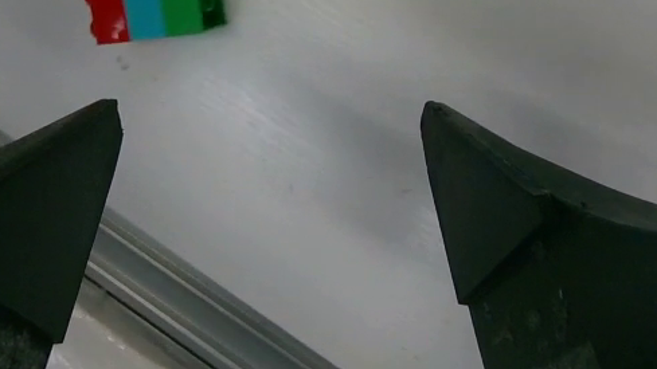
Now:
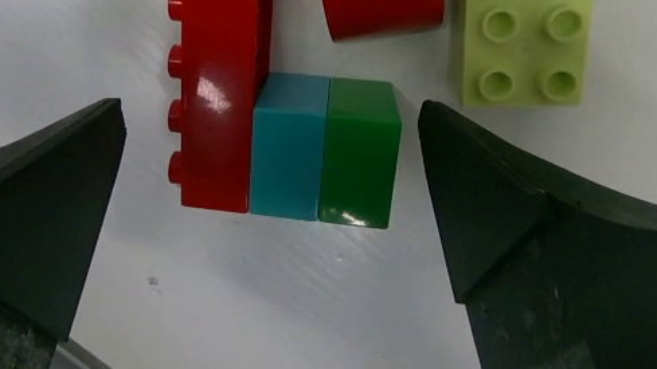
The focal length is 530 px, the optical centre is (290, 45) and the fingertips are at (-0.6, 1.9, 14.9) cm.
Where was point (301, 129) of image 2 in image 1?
out of view
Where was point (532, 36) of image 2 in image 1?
out of view
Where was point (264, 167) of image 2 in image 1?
[132, 12]
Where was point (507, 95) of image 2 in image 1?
out of view
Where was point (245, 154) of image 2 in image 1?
[122, 9]
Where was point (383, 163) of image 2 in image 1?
out of view
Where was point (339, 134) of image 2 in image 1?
out of view
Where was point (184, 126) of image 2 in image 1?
[91, 1]
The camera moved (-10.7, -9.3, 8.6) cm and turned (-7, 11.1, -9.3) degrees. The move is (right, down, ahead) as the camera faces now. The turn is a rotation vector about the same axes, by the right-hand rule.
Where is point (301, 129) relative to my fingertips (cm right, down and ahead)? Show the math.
Same point in image 1: out of view, so can't triangulate
Depth by eye: about 13.5 cm
Right of the camera = (x - centre x) * depth / focal length = (301 - 290) * 13.5 / 530 = 0.3 cm
Down from the camera = (y - centre y) * depth / focal length = (129 - 45) * 13.5 / 530 = 2.1 cm
From the fingertips = (right, down, depth) - fingertips = (0.3, 2.1, 13.5) - (-0.6, 1.9, 14.9) = (0.9, 0.2, -1.4) cm
Would the fingertips close on that exact spot? yes
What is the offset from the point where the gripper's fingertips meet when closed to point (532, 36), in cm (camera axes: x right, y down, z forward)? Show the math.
Same point in image 1: out of view, so can't triangulate
Depth by eye: about 13.5 cm
Right of the camera = (x - centre x) * depth / focal length = (532 - 290) * 13.5 / 530 = 6.2 cm
Down from the camera = (y - centre y) * depth / focal length = (36 - 45) * 13.5 / 530 = -0.2 cm
From the fingertips = (right, down, depth) - fingertips = (6.2, -0.2, 13.5) - (-0.6, 1.9, 14.9) = (6.8, -2.1, -1.4) cm
Would the fingertips close on that exact spot? no
